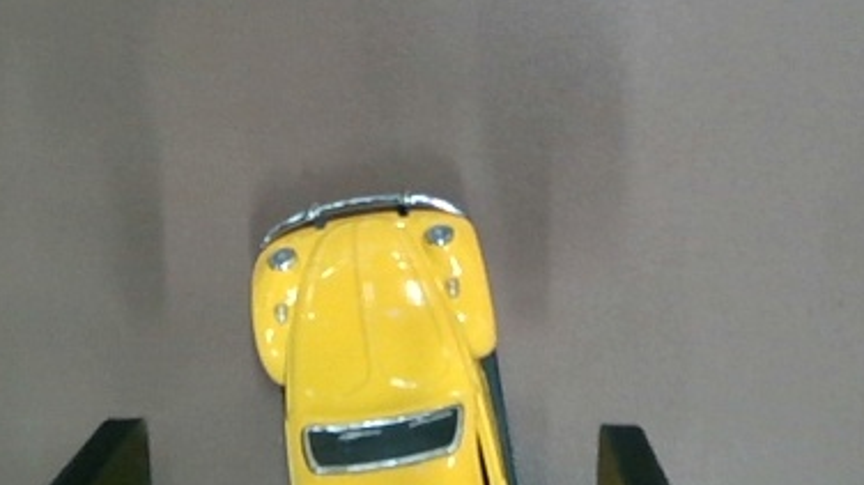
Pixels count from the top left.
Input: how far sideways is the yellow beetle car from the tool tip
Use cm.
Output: 0.2 cm left
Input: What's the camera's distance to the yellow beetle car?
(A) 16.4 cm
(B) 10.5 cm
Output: (A)
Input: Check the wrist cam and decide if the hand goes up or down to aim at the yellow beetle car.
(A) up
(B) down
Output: (A)
